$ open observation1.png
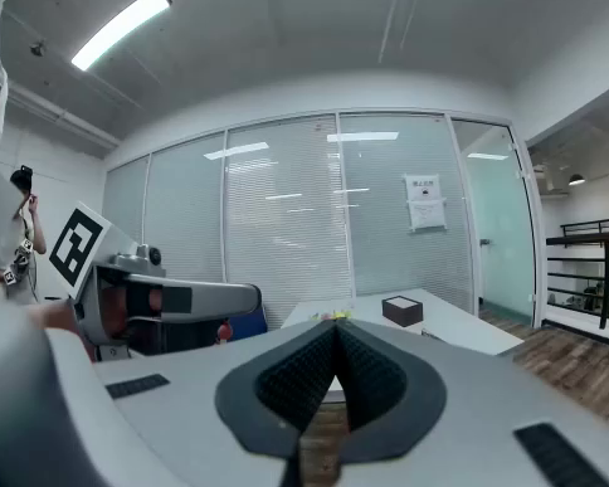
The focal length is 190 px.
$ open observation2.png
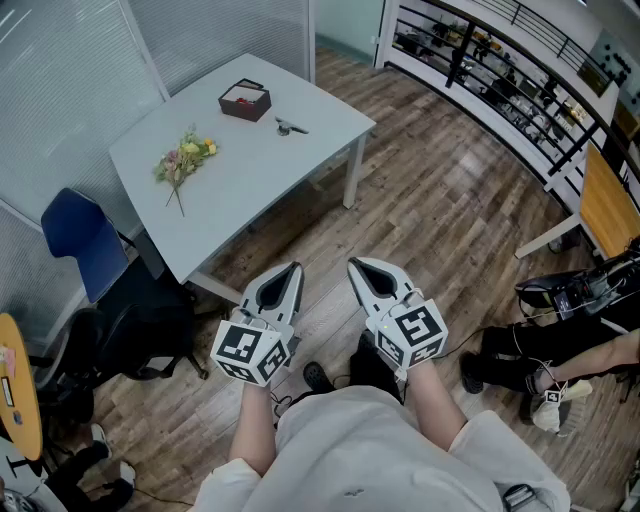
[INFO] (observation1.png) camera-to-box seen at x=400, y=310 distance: 2.7 ft.
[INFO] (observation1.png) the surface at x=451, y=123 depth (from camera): 4.3 ft.
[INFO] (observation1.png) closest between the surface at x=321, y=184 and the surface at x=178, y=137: The surface at x=321, y=184.
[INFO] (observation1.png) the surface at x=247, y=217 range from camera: 5.4 ft.
